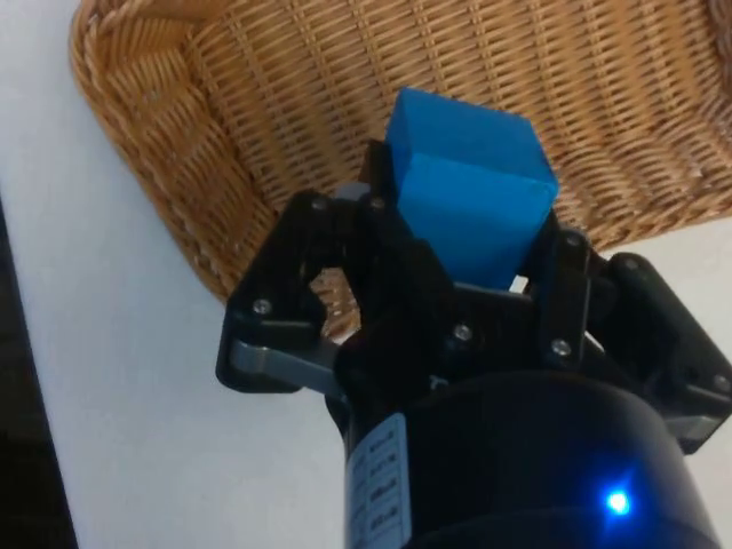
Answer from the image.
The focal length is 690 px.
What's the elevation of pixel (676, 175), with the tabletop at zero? 4.2 cm.
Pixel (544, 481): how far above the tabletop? 28.4 cm.
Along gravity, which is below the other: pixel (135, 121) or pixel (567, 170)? Pixel (567, 170).
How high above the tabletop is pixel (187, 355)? 0.0 cm.
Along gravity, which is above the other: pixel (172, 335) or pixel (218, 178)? Pixel (218, 178).
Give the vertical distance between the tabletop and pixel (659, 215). 6.2 cm.
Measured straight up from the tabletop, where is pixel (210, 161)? 3.1 cm.
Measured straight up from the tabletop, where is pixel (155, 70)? 3.4 cm.
